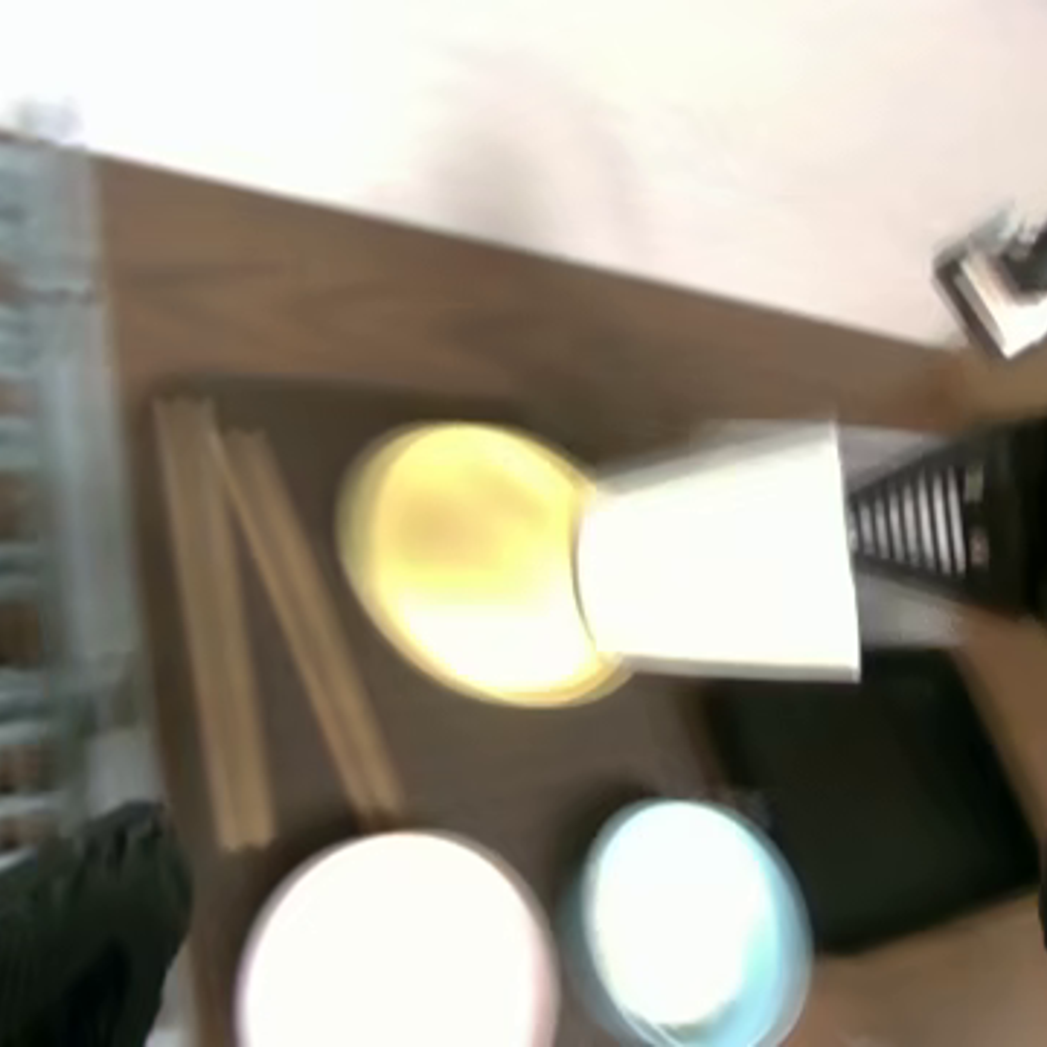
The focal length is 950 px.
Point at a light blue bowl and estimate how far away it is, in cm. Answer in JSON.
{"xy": [775, 900], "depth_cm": 50.8}
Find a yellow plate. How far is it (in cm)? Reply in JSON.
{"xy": [463, 495], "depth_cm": 58.1}
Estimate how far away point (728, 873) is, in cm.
51.8
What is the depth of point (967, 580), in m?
0.302
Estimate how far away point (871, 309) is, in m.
1.010
